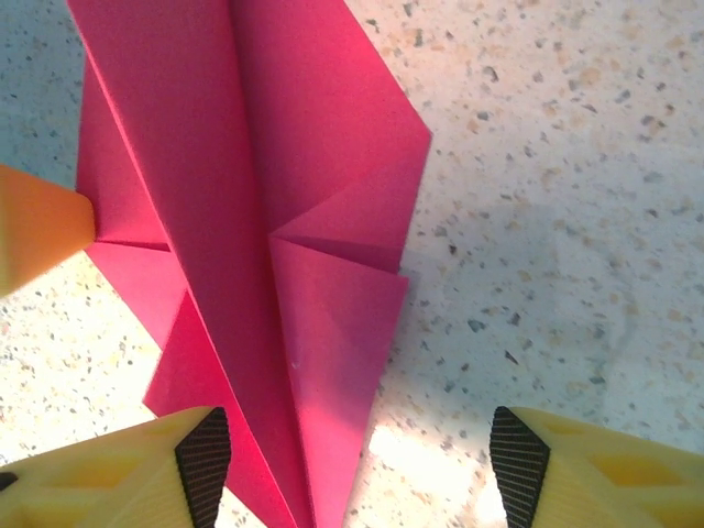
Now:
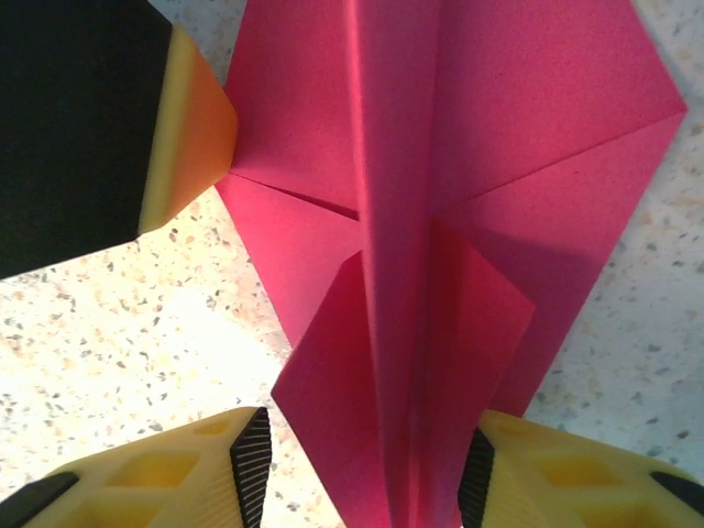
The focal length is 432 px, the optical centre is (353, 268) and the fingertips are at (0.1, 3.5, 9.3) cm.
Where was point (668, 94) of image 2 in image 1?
[418, 126]
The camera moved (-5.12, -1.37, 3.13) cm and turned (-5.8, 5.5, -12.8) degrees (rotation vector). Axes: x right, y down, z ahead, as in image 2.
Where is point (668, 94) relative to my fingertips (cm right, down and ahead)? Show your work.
In image 1: (418, 126)
Lens distortion: small
With the camera's turn undone = (418, 126) rotated by (5.8, -5.5, 12.8) degrees = (413, 92)
Disparity in x = 413 - 668 = -255 px
Pixels from centre = 413 - 353 = 60 px
Depth = (focal length · move right - pixels from centre · move ahead) / disparity = (432 · (-5.12) - 60 · 3.13) / (-255) = (-2211.84 - 187.8) / (-255) = -2399.64 / (-255) = 9.4 cm
Right of the camera ≈ 7.0 cm
Down from the camera ≈ -3.9 cm
Offset = (right, down, depth) - fingertips = (7.0, -3.9, 9.4) - (0.1, 3.5, 9.3) = (6.9, -7.4, 0.1) cm
Between the fingers? no
